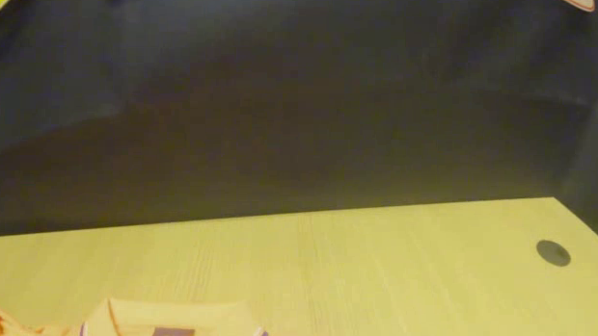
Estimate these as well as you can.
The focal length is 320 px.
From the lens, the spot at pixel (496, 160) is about 14.0 inches away.
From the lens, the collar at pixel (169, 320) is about 8.6 inches away.
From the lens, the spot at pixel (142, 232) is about 13.7 inches away.
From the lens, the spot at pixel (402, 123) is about 12.8 inches away.
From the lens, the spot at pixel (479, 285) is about 9.6 inches away.
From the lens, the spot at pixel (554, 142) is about 13.4 inches away.
